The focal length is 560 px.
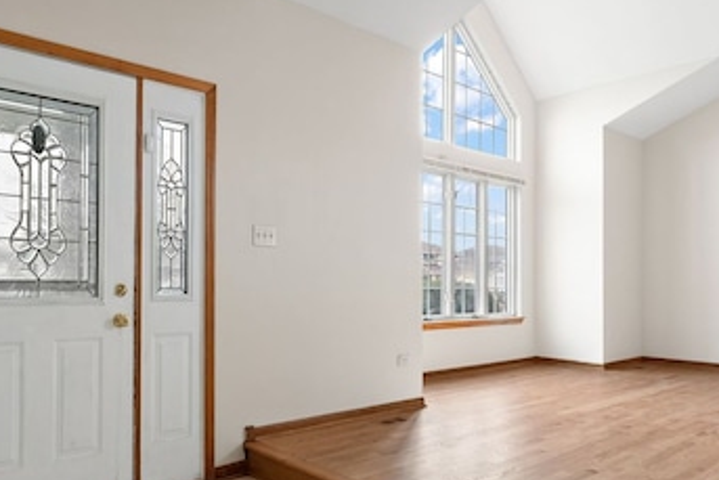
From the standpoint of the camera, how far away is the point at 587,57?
6.68m

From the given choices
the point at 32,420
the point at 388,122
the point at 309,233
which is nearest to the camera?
the point at 32,420

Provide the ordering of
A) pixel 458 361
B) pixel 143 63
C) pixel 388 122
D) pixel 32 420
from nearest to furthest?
pixel 32 420, pixel 143 63, pixel 388 122, pixel 458 361

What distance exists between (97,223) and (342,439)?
6.20 feet

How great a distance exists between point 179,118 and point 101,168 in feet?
1.77

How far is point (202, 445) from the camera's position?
283cm

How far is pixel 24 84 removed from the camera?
2.27m

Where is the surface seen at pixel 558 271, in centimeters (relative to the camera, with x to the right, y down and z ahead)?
(215, 40, 701)

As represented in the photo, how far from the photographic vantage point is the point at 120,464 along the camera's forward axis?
247 cm

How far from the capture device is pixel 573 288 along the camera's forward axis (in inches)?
272

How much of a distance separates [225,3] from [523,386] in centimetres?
414

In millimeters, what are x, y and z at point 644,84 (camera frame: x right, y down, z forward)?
(2756, -1527, 6604)

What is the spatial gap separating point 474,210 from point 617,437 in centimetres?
321

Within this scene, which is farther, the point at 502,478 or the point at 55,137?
the point at 502,478

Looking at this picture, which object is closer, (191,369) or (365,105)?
(191,369)

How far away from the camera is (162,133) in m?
2.80

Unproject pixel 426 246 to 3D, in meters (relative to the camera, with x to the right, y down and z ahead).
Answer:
(0.60, 0.09, 5.94)

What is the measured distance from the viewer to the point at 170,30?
2.86 metres

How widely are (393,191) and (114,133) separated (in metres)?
2.13

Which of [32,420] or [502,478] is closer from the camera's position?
[32,420]

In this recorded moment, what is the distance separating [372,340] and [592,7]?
4.25 m

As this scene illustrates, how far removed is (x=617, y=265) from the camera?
7004mm

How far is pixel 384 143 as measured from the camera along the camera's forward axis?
4.12 meters
